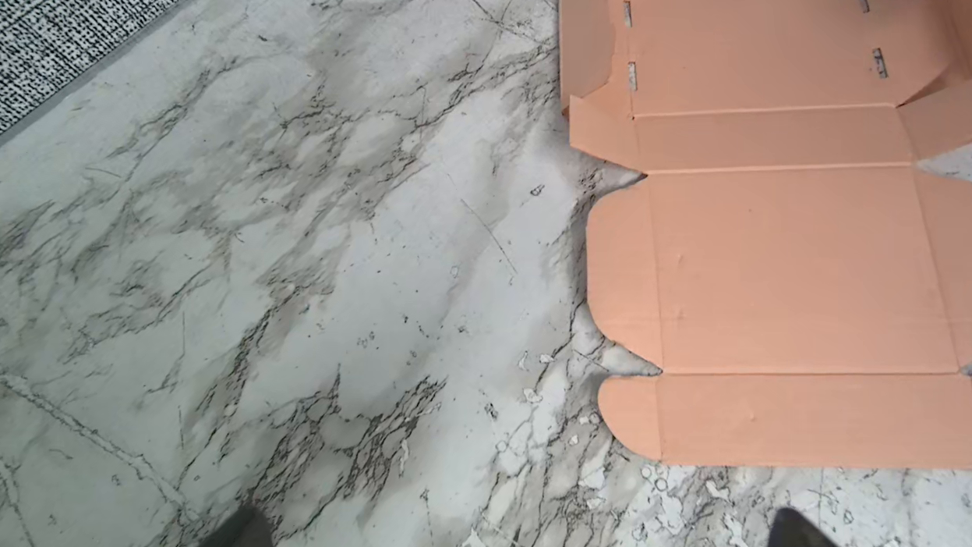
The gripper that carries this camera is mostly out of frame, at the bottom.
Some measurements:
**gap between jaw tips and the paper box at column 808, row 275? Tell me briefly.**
About 23.8 cm.

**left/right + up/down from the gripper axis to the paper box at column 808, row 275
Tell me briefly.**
Move 15.7 cm right and 4.9 cm down.

